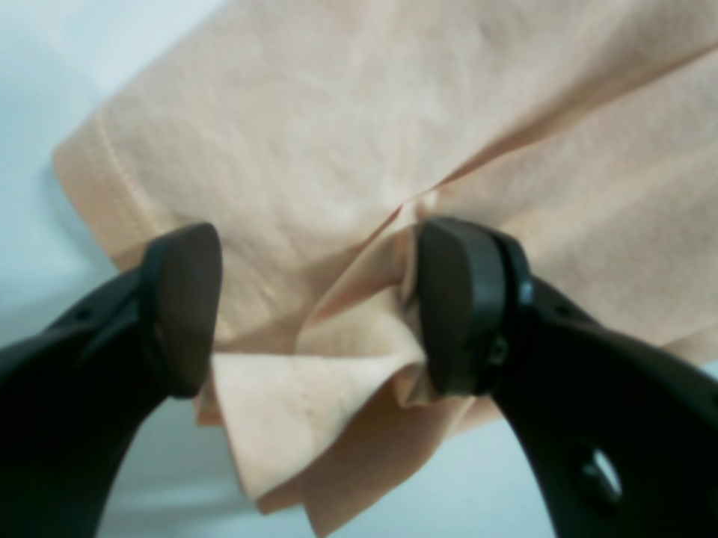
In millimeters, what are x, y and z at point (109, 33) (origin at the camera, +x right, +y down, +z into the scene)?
(-74, -70, 115)

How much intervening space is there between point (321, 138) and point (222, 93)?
2.7 cm

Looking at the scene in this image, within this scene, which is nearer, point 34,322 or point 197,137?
point 197,137

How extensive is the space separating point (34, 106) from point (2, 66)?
1.5cm

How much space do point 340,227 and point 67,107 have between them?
9.7 cm

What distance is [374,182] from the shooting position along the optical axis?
0.106 metres

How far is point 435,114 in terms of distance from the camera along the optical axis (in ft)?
0.344

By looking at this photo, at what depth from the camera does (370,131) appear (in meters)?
0.103

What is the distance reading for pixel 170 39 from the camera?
111 millimetres

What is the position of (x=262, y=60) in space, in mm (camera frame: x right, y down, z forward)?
(-24, -51, 98)

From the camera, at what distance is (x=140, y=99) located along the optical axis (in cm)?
9.8

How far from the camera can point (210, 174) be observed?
10.2 cm

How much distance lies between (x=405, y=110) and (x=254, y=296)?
6.3 cm

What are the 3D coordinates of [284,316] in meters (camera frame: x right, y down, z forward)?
(-0.021, 0.013, 0.114)

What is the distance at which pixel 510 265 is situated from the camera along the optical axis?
0.259 ft

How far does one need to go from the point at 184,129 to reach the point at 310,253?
44mm

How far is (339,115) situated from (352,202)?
0.022m

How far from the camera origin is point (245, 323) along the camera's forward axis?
0.114m

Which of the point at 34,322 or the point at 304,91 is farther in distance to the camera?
the point at 34,322

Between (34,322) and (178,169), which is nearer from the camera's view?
(178,169)

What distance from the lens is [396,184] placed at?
0.107m
